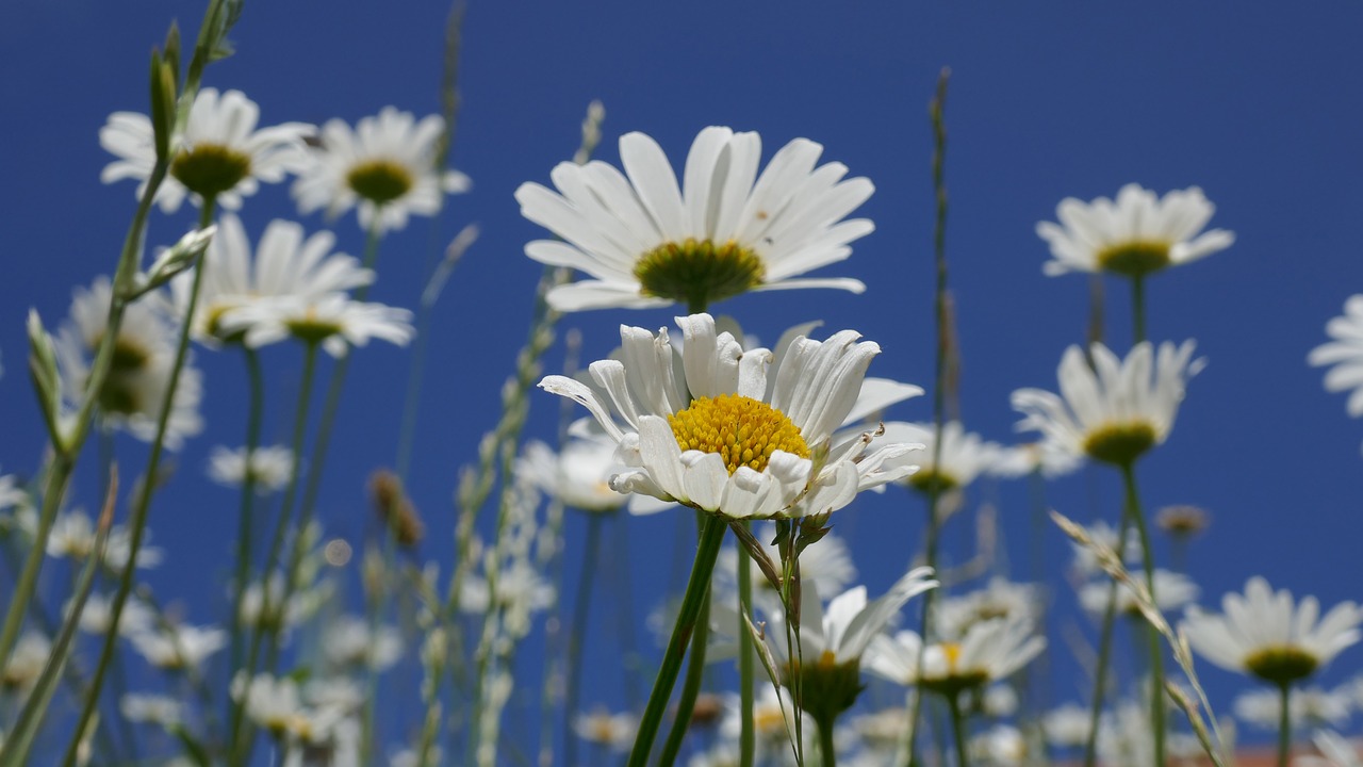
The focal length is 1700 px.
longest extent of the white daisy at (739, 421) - 5cm
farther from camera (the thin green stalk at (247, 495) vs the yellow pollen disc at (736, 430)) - The thin green stalk
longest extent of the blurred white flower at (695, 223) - 6cm
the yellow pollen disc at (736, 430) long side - 2cm
